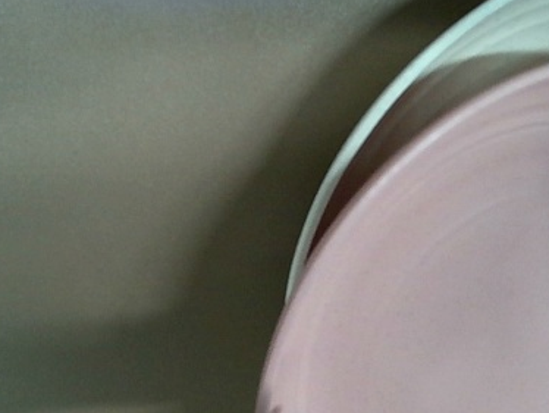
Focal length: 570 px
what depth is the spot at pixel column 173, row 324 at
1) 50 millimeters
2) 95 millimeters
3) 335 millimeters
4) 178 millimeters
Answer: 4)
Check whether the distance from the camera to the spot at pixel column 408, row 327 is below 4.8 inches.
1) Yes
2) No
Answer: 2)
